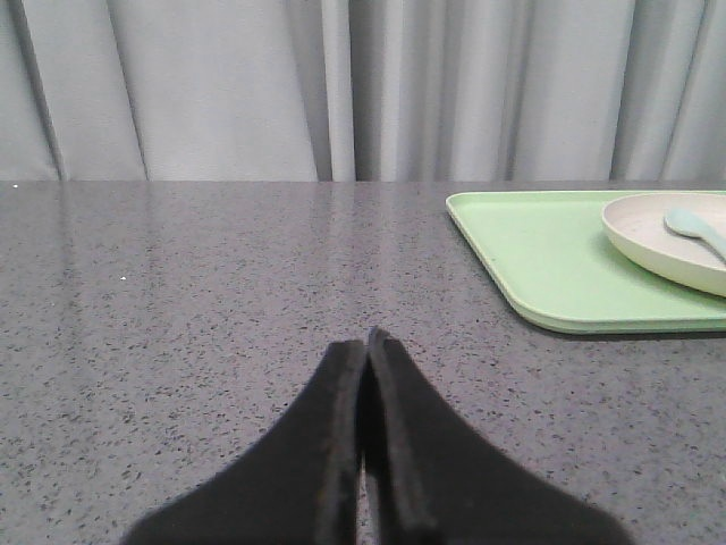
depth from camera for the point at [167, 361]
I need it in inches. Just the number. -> 11.6
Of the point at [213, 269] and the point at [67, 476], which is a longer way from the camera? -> point at [213, 269]
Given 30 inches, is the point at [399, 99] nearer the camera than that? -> Yes
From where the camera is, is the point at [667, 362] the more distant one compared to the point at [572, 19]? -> No
